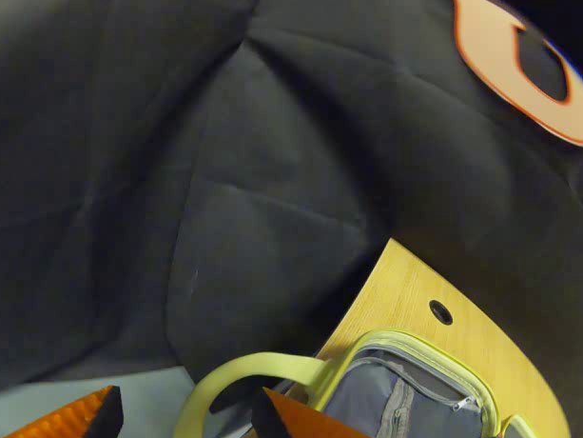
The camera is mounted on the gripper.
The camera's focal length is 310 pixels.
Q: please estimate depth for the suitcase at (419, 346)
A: 28.0 cm.
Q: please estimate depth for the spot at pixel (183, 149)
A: 55.9 cm.
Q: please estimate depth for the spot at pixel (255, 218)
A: 63.1 cm.
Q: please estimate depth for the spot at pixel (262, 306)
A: 68.3 cm.
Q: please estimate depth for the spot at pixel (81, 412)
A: 7.5 cm.
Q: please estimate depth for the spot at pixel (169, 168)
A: 55.7 cm.
